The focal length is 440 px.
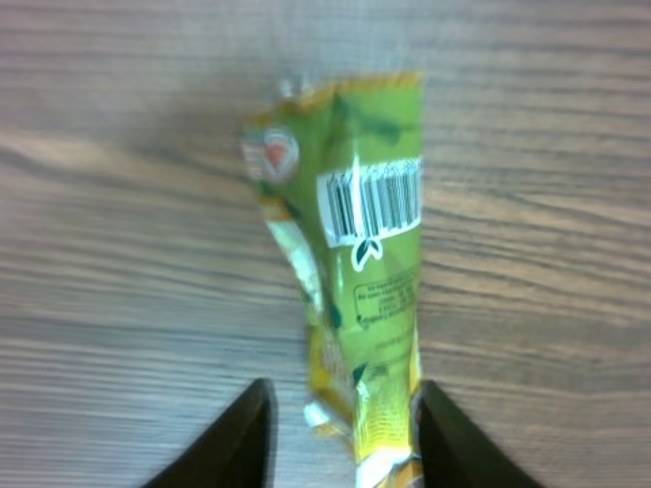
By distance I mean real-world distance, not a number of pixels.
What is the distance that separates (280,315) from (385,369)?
7.7 cm

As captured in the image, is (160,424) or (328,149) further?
(160,424)

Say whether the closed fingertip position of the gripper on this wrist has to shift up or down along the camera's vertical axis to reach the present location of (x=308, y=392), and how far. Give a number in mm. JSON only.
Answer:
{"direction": "down", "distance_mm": 31}

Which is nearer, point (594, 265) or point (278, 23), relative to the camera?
point (278, 23)

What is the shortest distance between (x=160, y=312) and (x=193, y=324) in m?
0.014

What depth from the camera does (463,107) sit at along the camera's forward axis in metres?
0.173

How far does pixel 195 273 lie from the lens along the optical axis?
0.590 feet

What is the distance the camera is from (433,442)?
7.5cm

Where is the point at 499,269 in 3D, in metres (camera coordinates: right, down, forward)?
(0.077, 0.011, 0.190)

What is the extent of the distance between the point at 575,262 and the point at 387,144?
136 mm

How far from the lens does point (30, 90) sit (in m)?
0.160

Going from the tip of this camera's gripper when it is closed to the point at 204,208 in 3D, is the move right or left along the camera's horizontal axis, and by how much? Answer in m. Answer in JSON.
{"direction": "left", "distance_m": 0.051}

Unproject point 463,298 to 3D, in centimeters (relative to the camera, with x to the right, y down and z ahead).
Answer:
(6.1, 2.4, 19.2)

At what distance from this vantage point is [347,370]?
0.396ft

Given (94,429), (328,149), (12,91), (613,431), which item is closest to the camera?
(328,149)

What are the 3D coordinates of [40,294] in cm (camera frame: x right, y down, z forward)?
(-11.3, 2.0, 17.7)

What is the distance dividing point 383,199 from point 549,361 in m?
0.148

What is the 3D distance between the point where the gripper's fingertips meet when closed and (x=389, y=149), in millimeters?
59

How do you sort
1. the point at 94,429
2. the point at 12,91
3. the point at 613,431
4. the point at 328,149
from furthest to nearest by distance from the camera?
the point at 613,431, the point at 94,429, the point at 12,91, the point at 328,149

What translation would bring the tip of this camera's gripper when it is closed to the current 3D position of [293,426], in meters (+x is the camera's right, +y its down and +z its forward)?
(-0.018, 0.048, 0.104)

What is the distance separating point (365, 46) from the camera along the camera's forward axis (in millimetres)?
165

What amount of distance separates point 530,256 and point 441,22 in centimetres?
10.5

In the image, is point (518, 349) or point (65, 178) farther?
point (518, 349)

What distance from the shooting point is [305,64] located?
16.5 cm

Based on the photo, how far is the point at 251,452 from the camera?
0.077m

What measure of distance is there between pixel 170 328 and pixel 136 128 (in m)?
0.081

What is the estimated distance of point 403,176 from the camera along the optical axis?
0.108 metres
